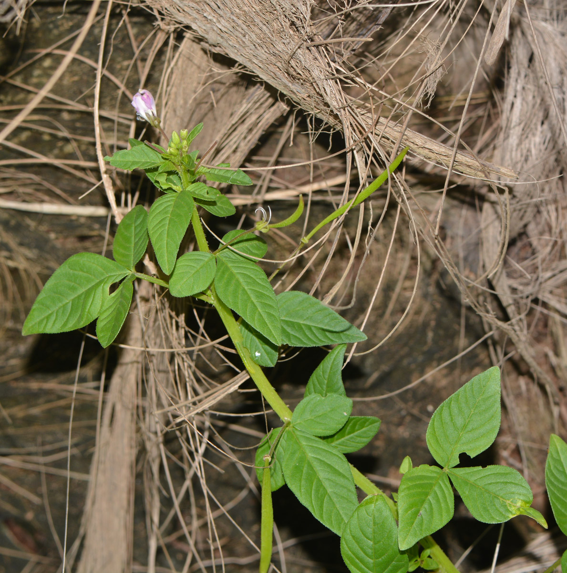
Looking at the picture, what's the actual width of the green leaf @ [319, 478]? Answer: ~0.019 m.
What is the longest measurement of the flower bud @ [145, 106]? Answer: ~0.012 m.
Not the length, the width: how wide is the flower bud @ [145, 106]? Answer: ~0.007 m.
